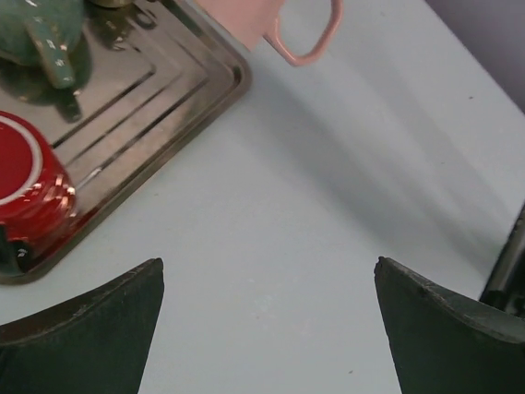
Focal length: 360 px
(1) fingertips to the red mug at (13, 185) under 10 cm? Reply YES or NO.
Solution: NO
(2) Straight-line distance, gripper fingertips to the pink handle at (304, 39)?
Solution: ~43.5 cm
